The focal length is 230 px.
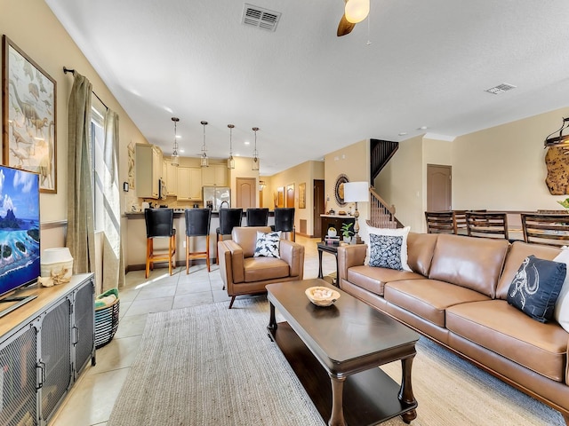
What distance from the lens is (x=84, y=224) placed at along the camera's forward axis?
2225 millimetres

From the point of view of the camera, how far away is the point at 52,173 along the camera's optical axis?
1894 millimetres

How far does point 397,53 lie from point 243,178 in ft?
19.4

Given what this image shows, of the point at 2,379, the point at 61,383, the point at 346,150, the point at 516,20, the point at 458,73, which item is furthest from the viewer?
the point at 346,150

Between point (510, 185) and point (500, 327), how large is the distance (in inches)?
197

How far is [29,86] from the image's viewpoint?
162 cm

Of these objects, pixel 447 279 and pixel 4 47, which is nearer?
pixel 4 47

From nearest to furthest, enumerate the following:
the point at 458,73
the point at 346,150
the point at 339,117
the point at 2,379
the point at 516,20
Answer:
the point at 2,379 < the point at 516,20 < the point at 458,73 < the point at 339,117 < the point at 346,150

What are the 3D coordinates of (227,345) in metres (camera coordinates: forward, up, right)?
(1.93, -1.11, -0.48)

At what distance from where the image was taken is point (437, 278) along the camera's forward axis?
2277 millimetres

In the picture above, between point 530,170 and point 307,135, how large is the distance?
4.46 meters

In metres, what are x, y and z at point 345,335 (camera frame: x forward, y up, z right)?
(1.28, -0.68, 0.33)

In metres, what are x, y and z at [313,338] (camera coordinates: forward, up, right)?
(1.25, -0.68, 0.16)

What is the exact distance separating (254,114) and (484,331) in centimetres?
411

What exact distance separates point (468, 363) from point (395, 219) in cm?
456

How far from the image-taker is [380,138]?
19.0 feet

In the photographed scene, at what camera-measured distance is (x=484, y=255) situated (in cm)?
202

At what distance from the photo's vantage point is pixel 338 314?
153cm

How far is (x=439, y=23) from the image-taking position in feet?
6.89

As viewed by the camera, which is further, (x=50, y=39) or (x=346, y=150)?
(x=346, y=150)

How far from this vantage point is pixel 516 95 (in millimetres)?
3578

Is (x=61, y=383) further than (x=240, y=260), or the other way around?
(x=240, y=260)

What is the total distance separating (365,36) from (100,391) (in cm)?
354
